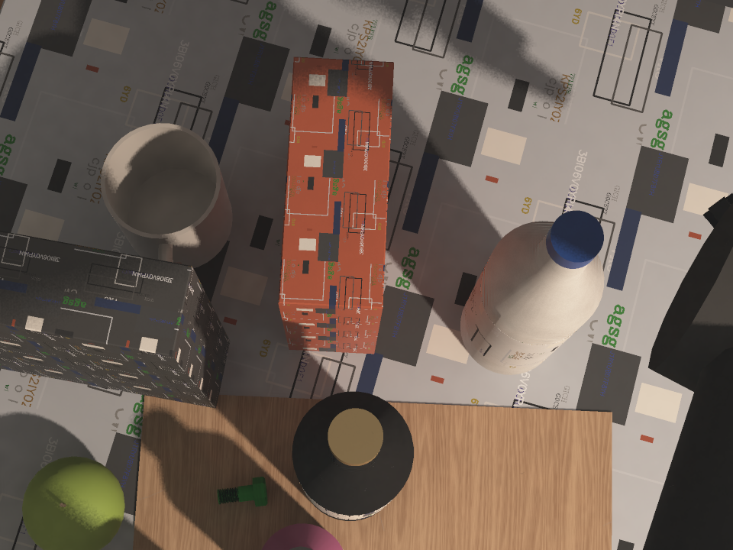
[request] The bottle at (534, 292) or the bolt at (246, 493): which one is nearer the camera?
(A) the bolt (B) the bottle
[reply] B
[request] The mug at (167, 194) or the surface at (379, 98): which one is nearer the camera?
(A) the mug at (167, 194) (B) the surface at (379, 98)
[reply] B
[request] The surface at (134, 302) or the surface at (114, 165): which one is nearer the camera?
(A) the surface at (134, 302) (B) the surface at (114, 165)
[reply] A
[request] The surface at (312, 532) or the surface at (721, 357): which one is nearer the camera?
(A) the surface at (721, 357) (B) the surface at (312, 532)
[reply] A
